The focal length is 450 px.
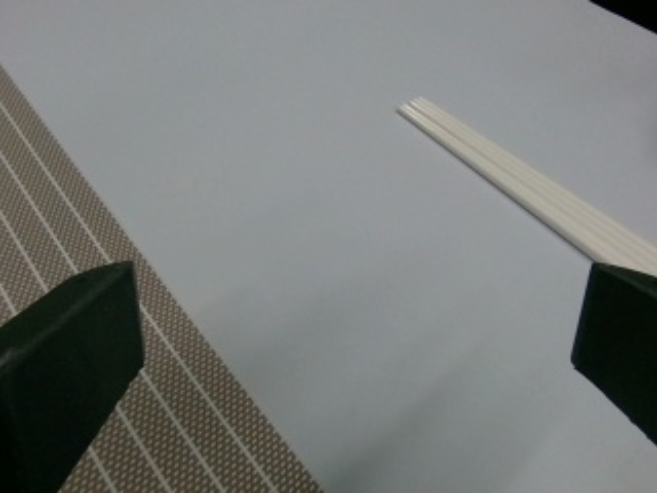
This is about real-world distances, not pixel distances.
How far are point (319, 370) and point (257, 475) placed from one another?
4.3cm

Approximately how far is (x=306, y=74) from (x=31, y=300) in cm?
20.6

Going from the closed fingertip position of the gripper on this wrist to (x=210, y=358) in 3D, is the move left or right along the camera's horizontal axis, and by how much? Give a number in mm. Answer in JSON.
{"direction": "left", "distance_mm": 52}

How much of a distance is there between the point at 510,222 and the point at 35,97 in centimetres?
26.5

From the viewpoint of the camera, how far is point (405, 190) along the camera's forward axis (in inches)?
9.43

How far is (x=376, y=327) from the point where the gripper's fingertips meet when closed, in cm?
7.9

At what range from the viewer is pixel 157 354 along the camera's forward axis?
16.5 centimetres

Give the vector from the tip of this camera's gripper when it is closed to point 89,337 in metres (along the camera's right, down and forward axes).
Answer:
(-0.044, 0.007, -0.046)

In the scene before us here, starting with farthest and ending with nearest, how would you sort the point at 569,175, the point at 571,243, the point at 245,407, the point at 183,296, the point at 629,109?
the point at 629,109 → the point at 569,175 → the point at 571,243 → the point at 183,296 → the point at 245,407

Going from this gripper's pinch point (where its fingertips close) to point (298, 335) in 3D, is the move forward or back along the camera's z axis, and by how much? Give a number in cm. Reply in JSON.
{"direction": "forward", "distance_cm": 6.6}

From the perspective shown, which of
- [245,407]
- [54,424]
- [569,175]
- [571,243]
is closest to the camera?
[54,424]

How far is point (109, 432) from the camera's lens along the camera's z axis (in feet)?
0.479

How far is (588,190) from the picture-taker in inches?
10.37

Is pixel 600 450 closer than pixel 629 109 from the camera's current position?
Yes

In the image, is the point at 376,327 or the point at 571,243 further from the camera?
the point at 571,243

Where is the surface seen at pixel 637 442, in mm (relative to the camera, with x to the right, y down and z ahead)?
(121, 77, 176)

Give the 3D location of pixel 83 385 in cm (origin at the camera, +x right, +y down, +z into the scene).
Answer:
(-3.7, 2.1, 6.6)

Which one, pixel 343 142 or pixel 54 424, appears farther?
pixel 343 142

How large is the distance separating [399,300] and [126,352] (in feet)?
0.448

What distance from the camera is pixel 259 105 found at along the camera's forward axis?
0.865 feet

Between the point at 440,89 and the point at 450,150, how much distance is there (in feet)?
0.207

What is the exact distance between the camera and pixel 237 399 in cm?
16.0

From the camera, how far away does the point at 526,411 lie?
0.176 meters

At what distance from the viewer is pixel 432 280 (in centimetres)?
20.7

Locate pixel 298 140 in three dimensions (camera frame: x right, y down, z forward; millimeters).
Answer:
(-17, -59, 250)

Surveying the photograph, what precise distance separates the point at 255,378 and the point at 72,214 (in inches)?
4.41

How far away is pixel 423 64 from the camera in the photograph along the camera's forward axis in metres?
0.320
